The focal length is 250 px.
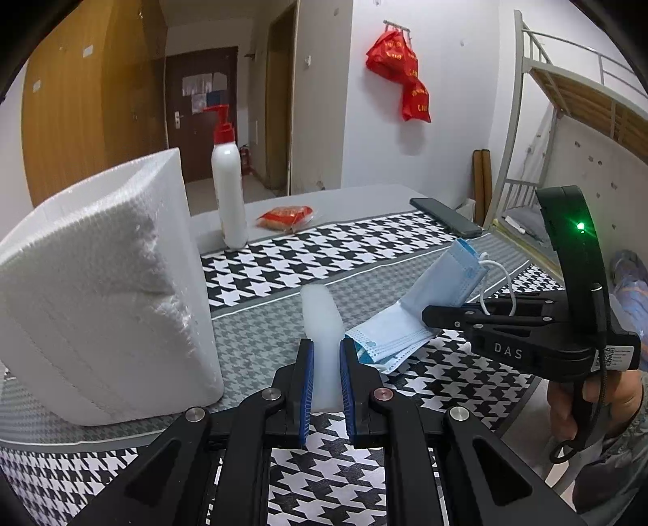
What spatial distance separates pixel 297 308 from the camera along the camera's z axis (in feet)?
0.833

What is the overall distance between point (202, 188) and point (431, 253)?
3286 millimetres

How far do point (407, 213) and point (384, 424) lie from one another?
46.1cm

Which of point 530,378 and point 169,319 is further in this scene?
point 530,378

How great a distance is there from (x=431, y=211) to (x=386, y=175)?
116.8cm

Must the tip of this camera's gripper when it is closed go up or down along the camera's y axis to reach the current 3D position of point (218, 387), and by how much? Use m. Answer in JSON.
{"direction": "down", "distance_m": 0.043}

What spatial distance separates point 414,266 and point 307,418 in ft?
0.939

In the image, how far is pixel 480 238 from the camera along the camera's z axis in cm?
41.5

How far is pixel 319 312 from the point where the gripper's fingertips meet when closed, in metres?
0.022

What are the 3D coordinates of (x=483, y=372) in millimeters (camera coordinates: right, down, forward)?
(151, 87, 194)

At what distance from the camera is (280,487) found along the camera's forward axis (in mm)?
121

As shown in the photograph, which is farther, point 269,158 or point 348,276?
point 269,158

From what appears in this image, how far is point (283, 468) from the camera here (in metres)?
0.132

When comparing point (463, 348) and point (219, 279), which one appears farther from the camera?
point (219, 279)

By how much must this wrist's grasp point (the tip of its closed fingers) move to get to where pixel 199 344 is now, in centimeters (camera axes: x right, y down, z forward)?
(-7.5, 0.3, 0.1)

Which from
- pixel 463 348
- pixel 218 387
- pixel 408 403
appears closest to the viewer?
pixel 408 403

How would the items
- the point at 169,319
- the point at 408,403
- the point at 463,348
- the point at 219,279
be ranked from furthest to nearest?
1. the point at 219,279
2. the point at 463,348
3. the point at 169,319
4. the point at 408,403

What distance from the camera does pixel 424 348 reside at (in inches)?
8.59

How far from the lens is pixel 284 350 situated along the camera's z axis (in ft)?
0.698

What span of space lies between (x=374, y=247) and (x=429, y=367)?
7.91 inches

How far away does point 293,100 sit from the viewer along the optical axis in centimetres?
158.3

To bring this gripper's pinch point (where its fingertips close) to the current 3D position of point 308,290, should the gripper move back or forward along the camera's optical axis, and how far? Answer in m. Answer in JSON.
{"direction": "forward", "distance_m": 0.029}

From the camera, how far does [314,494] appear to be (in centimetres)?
11.9

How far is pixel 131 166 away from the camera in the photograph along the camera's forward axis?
0.159 metres

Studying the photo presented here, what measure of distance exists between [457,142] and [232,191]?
1.990 metres

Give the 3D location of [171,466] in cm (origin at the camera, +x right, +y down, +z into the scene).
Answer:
(-4.5, 5.4, 4.7)

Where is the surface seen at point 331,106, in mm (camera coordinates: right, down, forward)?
(34, -1030, 1200)
